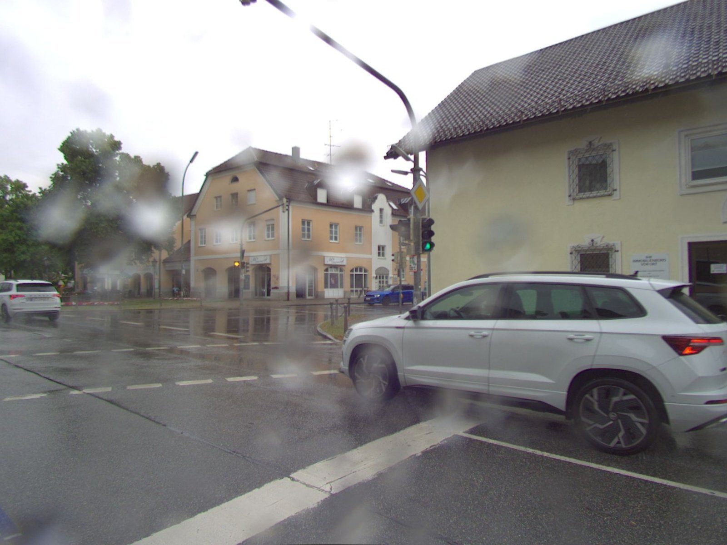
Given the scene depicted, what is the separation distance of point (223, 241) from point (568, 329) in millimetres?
38748

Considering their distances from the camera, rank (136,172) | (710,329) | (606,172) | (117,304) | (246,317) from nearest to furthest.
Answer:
1. (710,329)
2. (606,172)
3. (117,304)
4. (136,172)
5. (246,317)

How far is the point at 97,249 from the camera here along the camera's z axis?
3254 cm

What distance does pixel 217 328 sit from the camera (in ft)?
131

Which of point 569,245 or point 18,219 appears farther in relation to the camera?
point 18,219

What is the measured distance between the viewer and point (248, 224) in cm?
3839

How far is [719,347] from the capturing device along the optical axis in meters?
3.70

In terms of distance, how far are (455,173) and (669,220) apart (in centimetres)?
629

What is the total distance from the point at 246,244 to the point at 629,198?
102ft

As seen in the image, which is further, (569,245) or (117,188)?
(117,188)

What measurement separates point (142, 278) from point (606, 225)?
152 feet

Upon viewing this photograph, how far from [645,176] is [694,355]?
10.4 m

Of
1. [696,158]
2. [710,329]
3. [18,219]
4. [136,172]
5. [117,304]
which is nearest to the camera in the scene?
[710,329]

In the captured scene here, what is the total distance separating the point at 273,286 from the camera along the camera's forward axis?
36412mm

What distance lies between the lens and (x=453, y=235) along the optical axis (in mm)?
15895

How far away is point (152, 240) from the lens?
35.6 m

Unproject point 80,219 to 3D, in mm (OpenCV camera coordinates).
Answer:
(-20229, -3689, 31168)

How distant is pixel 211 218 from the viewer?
135ft

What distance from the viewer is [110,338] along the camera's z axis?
38.7ft

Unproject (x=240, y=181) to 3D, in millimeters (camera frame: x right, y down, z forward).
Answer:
(-10822, -7737, 39058)

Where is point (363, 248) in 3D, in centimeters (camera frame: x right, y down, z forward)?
(-7, -213, 4200)

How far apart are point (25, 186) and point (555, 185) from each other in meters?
65.1

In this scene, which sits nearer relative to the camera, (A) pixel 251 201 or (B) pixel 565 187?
(B) pixel 565 187
